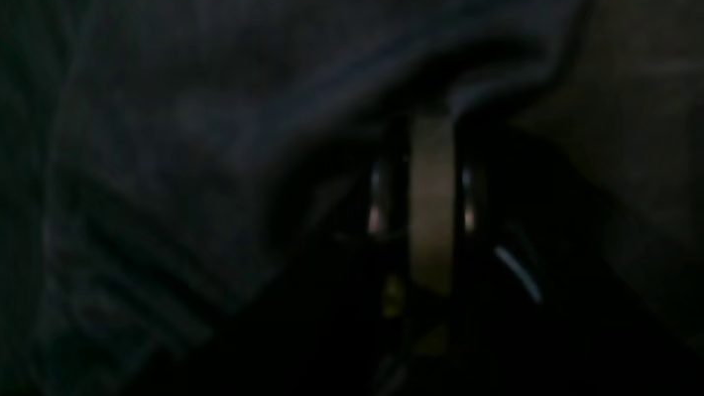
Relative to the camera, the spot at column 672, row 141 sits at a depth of 9.1 centimeters.
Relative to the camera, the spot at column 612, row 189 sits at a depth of 9.8 centimeters.
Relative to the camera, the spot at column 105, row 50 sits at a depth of 14.8 centimeters.
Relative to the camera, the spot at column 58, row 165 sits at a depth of 17.1 centimeters.
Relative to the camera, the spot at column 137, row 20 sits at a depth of 14.0 centimeters.
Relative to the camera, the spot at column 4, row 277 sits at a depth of 20.3 centimeters.
